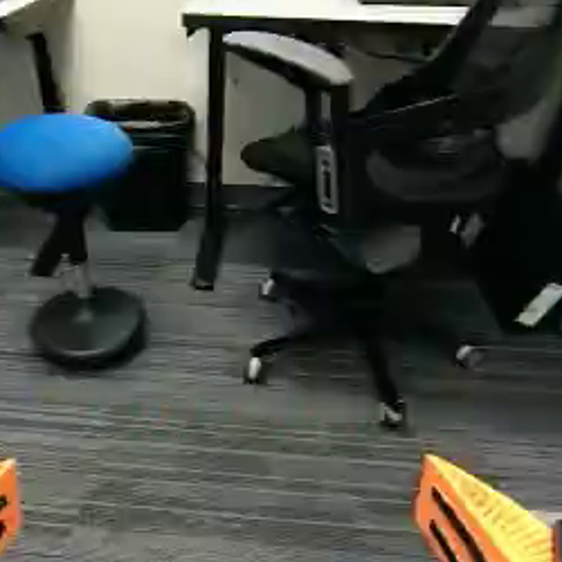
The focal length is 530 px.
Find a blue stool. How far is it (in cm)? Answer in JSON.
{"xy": [55, 160], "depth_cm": 106.8}
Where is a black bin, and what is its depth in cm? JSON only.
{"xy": [149, 196], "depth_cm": 194.6}
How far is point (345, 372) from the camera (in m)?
1.449
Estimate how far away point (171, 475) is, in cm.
118.6
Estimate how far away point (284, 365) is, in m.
1.468
